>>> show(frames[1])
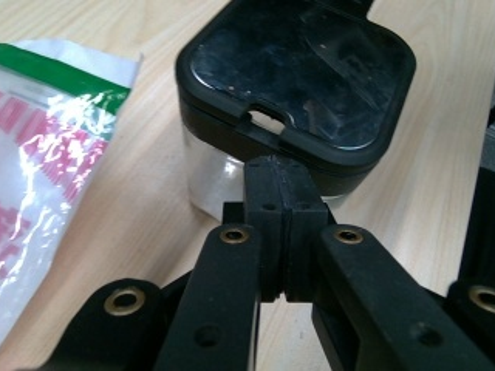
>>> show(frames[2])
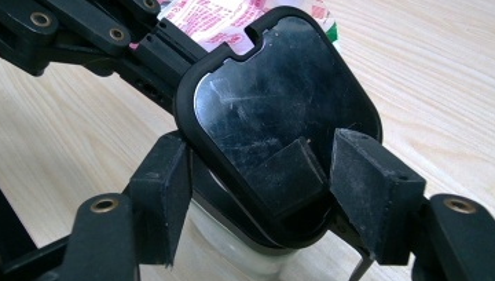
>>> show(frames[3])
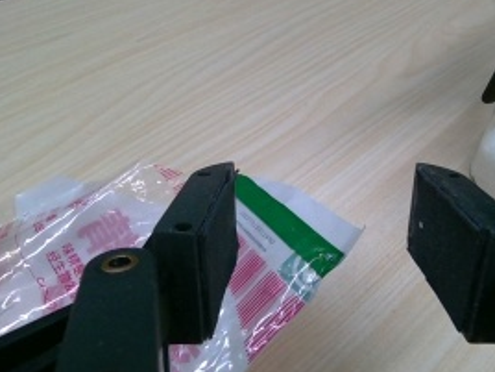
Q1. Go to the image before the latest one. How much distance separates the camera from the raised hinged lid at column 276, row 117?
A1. approx. 12.0 centimetres

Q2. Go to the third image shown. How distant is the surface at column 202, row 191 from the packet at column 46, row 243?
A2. approx. 11.0 centimetres

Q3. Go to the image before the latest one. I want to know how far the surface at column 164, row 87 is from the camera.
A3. approx. 11.7 centimetres

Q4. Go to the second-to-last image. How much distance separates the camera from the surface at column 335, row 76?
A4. approx. 13.1 centimetres

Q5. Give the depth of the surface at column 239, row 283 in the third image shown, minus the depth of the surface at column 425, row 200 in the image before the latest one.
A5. 7.7 centimetres

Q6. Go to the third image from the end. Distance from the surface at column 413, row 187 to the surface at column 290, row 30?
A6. approx. 13.2 centimetres

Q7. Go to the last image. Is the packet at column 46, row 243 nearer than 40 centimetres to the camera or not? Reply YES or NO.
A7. YES

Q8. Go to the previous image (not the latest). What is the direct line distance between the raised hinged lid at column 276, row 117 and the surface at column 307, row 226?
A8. approx. 4.5 centimetres

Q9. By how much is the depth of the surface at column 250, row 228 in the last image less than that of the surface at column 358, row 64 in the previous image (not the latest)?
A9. 12.9 centimetres

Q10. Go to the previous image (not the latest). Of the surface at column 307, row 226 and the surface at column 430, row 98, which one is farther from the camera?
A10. the surface at column 430, row 98

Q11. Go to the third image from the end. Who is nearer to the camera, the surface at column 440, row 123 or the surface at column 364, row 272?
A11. the surface at column 364, row 272

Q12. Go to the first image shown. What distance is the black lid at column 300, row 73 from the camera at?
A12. approx. 10.9 centimetres

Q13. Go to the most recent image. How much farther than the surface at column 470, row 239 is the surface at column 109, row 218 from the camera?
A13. approx. 9.8 centimetres

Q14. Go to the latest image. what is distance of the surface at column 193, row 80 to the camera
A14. approx. 30.6 centimetres

